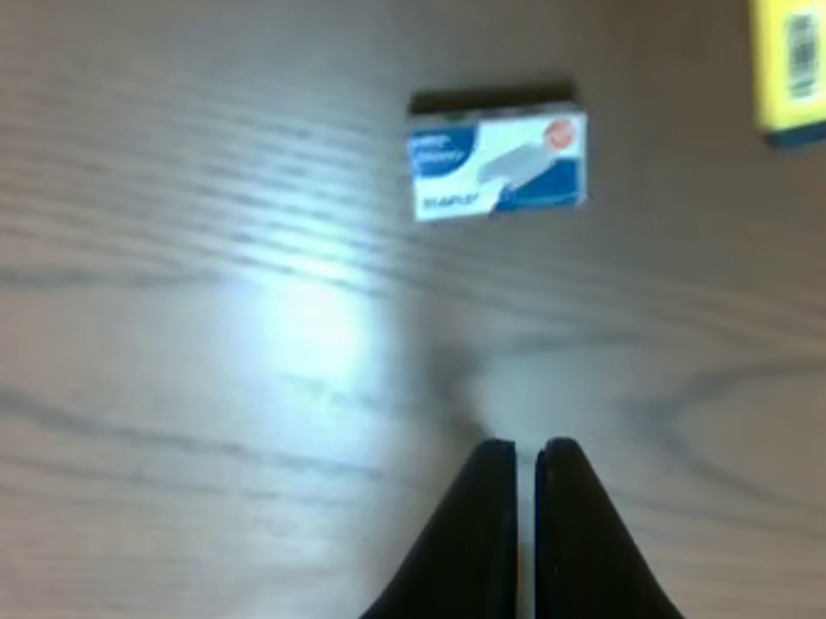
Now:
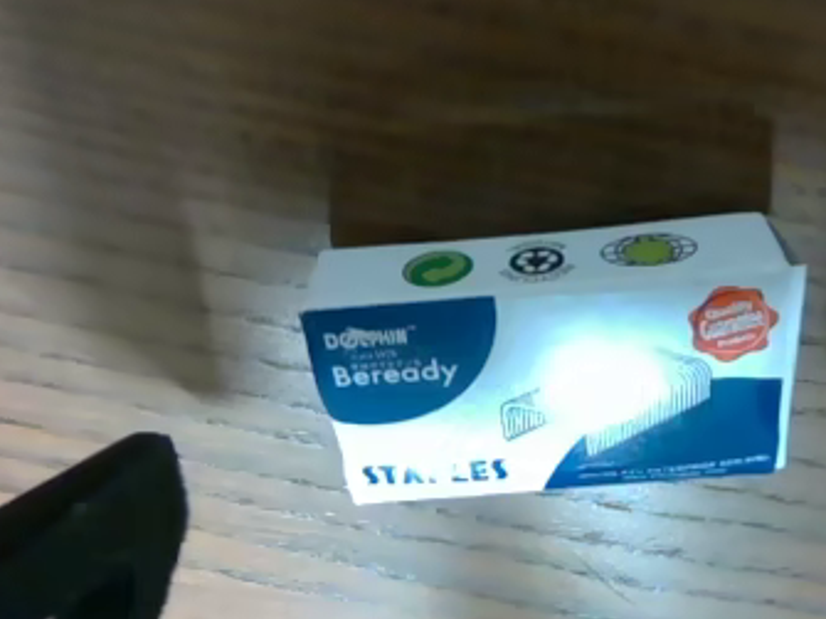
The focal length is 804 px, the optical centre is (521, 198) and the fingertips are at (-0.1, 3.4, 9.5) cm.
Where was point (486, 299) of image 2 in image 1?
[475, 125]
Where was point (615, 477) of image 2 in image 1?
[518, 204]
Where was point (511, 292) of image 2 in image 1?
[483, 122]
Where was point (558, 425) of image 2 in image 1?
[498, 178]
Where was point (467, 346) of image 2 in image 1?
[467, 143]
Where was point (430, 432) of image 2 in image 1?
[450, 181]
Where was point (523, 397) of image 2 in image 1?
[485, 165]
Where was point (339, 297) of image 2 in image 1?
[421, 126]
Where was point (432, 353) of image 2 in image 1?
[455, 146]
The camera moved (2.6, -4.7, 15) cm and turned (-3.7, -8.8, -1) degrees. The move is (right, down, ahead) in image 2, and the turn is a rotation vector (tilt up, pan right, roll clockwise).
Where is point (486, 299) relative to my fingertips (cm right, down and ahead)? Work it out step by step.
In image 1: (475, 125)
Lens distortion: small
Without the rotation = (475, 125) rotated by (3.7, 8.8, 1) degrees = (601, 72)
Disparity in y = 72 - 299 = -227 px
Pixels from centre = 72 - 198 = -126 px
Depth = (focal length × move down - pixels from centre × move ahead) / disparity = (804 × (-4.7) - (-126) × 15) / (-227) = (-3778.8 - (-1890)) / (-227) = -1888.8 / (-227) = 8.3 cm
Right of the camera = (x - centre x) × depth / focal length = (486 - 521) × 8.3 / 804 = -0.4 cm
Down from the camera = (y - centre y) × depth / focal length = (299 - 198) × 8.3 / 804 = 1.0 cm
Offset = (right, down, depth) - fingertips = (-0.4, 1.0, 8.3) - (-0.1, 3.4, 9.5) = (-0.3, -2.4, -1.2) cm
Would the fingertips close on that exact spot? no
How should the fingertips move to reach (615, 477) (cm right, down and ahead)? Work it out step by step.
In image 1: (518, 204)
Lens distortion: small
Without the rotation = (518, 204) rotated by (3.7, 8.8, 1) degrees = (643, 153)
Disparity in y = 153 - 477 = -324 px
Pixels from centre = 153 - 198 = -45 px
Depth = (focal length × move down - pixels from centre × move ahead) / disparity = (804 × (-4.7) - (-45) × 15) / (-324) = (-3778.8 - (-675)) / (-324) = -3103.8 / (-324) = 9.6 cm
Right of the camera = (x - centre x) × depth / focal length = (615 - 521) × 9.6 / 804 = 1.1 cm
Down from the camera = (y - centre y) × depth / focal length = (477 - 198) × 9.6 / 804 = 3.3 cm
Offset = (right, down, depth) - fingertips = (1.1, 3.3, 9.6) - (-0.1, 3.4, 9.5) = (1.2, -0.1, 0.1) cm
Would the fingertips close on that exact spot? yes
